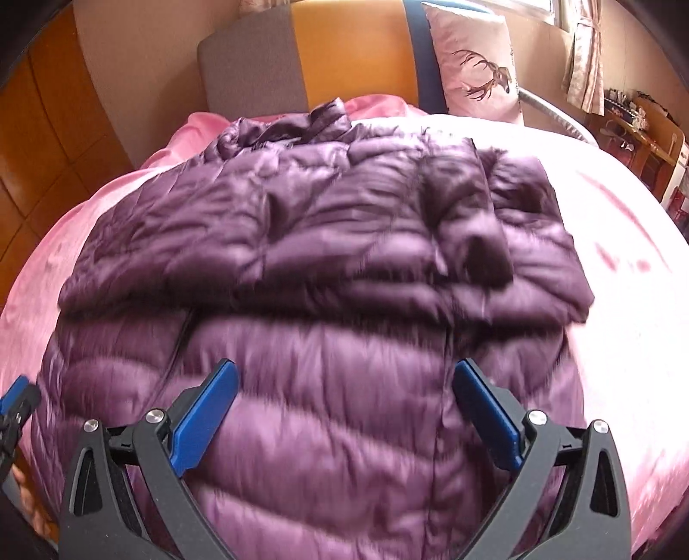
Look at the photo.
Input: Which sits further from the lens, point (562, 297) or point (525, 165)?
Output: point (525, 165)
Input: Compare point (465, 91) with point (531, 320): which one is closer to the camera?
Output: point (531, 320)
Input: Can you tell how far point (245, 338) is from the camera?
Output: 121 mm
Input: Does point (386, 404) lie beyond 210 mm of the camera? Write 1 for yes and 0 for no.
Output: 0
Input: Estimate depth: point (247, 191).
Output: 155 mm
